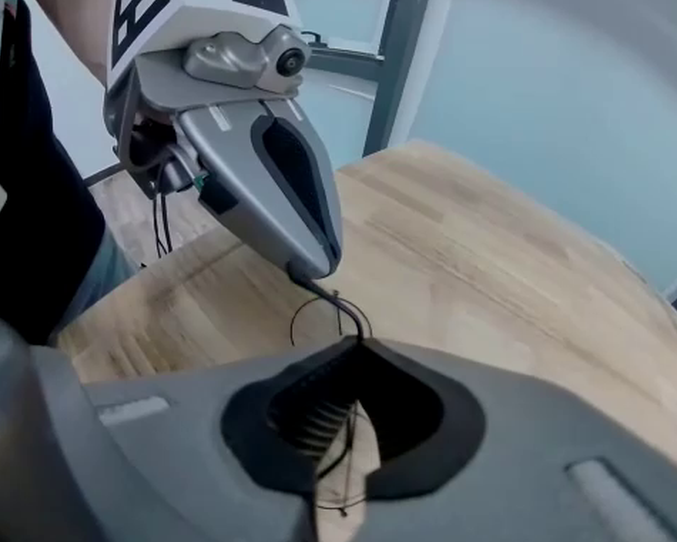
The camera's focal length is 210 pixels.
(1) Find the distance between point (493, 251) and point (307, 167). [centimetres] Round it. Write numbers in words.
Solution: twenty-four centimetres
(2) How far does the camera sit from point (324, 234) (centimetres)? Round it. Write numbers in words.
Solution: twelve centimetres
(3) Need depth of point (395, 354) from the camera. [centimetres] Round it. Write numbers in words.
Solution: ten centimetres
(4) How far is point (401, 364) to point (351, 127) (centimetres)? Round it. Write numbers in words.
Solution: one hundred ten centimetres
